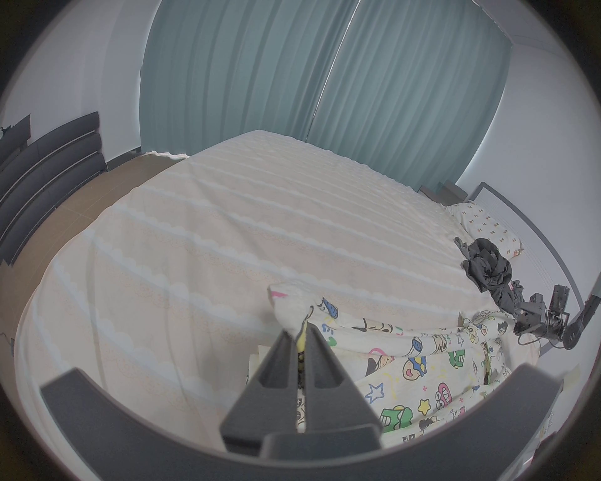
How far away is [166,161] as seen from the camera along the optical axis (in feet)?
3.97

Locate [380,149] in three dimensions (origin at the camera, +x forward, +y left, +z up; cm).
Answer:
(117.7, -67.9, 76.5)

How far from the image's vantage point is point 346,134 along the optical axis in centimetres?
112.0

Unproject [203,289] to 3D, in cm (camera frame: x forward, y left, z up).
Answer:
(16.1, 10.7, -5.5)

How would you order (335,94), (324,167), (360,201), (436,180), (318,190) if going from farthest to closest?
1. (436,180)
2. (335,94)
3. (324,167)
4. (360,201)
5. (318,190)

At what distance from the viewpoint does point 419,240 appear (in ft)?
1.44

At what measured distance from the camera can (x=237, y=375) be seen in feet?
0.37

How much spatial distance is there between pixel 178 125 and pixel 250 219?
1646 mm

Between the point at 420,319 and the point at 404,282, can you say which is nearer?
the point at 420,319

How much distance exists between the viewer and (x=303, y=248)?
0.26 meters

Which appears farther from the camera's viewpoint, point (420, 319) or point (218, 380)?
point (420, 319)

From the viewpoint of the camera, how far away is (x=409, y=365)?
0.459 ft

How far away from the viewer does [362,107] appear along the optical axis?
0.97 m

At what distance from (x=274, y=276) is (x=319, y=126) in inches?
51.32

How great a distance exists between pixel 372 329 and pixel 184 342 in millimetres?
165

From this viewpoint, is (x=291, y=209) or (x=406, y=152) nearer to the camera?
(x=291, y=209)

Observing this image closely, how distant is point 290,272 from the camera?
21.2 centimetres

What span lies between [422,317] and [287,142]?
37.05 inches

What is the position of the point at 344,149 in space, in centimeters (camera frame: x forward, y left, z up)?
(120.4, -37.0, 74.8)

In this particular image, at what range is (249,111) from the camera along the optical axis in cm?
103.4

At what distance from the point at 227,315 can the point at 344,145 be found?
140.6cm

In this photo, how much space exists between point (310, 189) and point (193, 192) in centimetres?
28.9

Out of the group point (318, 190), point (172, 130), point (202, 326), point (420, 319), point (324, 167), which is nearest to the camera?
point (202, 326)
